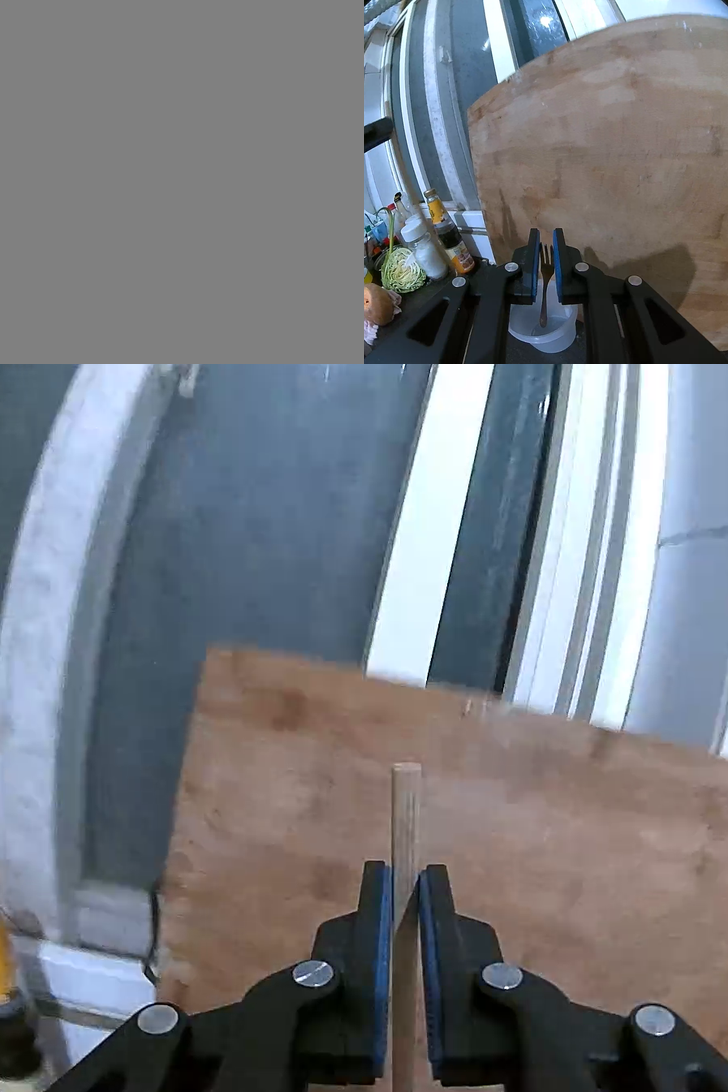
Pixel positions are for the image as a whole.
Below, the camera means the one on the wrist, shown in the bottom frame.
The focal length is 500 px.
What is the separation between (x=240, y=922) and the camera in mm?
272

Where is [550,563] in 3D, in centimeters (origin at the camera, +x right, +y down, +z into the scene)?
(15.2, -13.8, 37.6)

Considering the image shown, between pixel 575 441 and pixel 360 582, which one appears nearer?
pixel 360 582

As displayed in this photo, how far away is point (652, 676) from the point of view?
32.7cm

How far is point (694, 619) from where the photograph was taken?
0.287 metres

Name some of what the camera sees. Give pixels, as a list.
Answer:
- window [255, 531]

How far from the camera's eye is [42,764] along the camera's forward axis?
0.923ft

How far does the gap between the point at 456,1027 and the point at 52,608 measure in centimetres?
31.7

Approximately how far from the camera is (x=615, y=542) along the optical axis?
1.116ft

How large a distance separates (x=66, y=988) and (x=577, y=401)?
25.49 inches

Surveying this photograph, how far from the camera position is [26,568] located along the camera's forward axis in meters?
0.257

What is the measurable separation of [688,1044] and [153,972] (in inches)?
13.31

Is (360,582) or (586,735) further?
(360,582)

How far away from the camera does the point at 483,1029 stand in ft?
0.224

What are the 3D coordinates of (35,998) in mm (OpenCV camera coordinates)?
(-259, 203, 281)

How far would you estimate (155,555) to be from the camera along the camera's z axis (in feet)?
1.075

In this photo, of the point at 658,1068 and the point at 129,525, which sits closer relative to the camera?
the point at 658,1068

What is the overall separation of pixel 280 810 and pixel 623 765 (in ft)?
0.620
